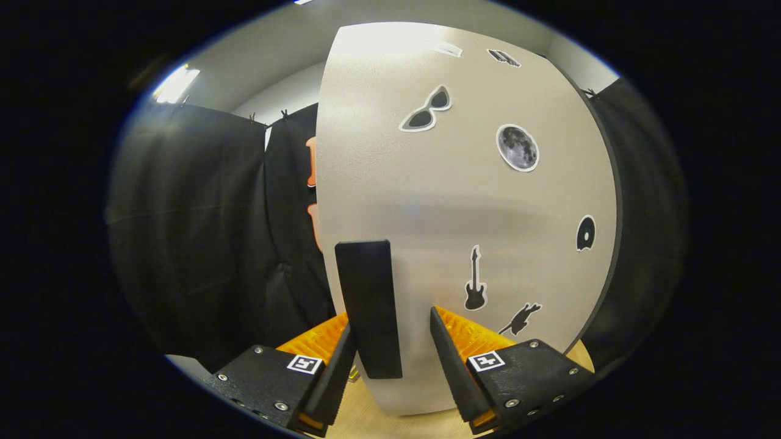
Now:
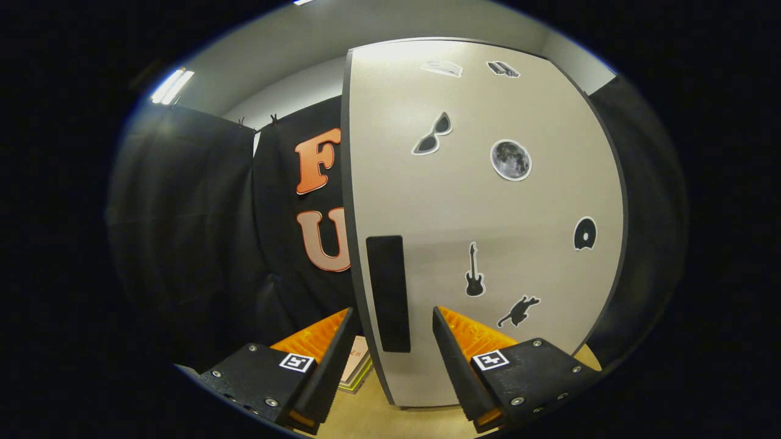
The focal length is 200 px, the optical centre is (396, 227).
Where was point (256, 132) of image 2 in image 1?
[267, 127]
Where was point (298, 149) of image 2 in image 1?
[308, 143]
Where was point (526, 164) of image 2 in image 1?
[534, 154]
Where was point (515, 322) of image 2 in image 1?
[514, 331]
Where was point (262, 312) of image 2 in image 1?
[271, 302]
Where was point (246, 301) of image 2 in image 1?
[256, 291]
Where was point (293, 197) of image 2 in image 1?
[303, 189]
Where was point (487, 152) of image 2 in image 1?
[492, 136]
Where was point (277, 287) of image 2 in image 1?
[288, 278]
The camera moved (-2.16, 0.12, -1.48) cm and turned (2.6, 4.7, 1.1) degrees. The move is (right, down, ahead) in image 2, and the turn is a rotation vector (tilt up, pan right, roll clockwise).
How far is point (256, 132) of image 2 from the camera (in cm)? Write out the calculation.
In image 1: (267, 127)
Lens distortion: too large to triangulate
Depth ~ 94.8 cm
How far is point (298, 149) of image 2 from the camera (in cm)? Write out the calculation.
In image 1: (308, 143)
Lens distortion: too large to triangulate
Depth ~ 84.3 cm
